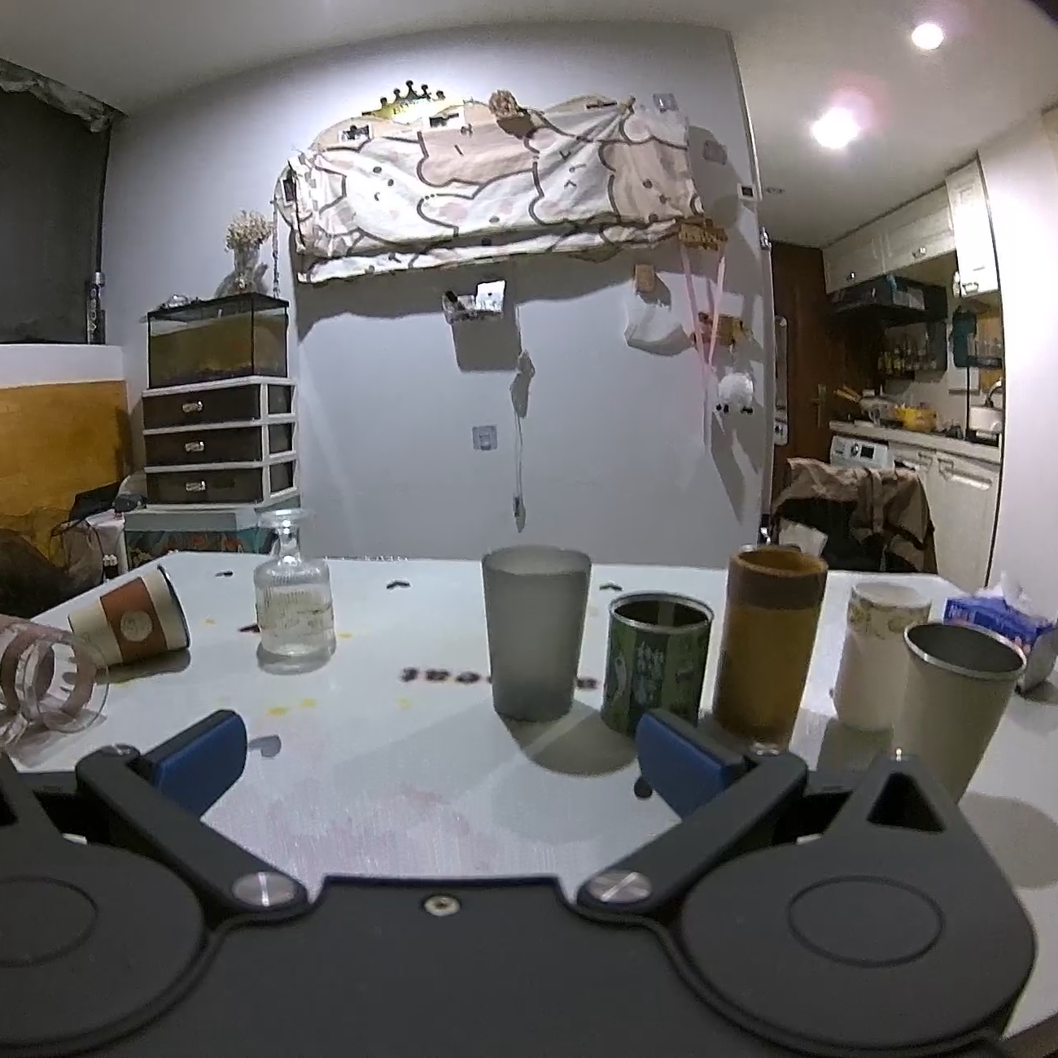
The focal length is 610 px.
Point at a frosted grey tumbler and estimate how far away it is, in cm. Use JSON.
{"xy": [535, 589], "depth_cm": 38.4}
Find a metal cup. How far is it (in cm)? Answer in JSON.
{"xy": [657, 652], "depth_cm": 36.7}
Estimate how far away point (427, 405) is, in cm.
137.7
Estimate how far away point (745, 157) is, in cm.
104.6
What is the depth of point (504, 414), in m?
1.350
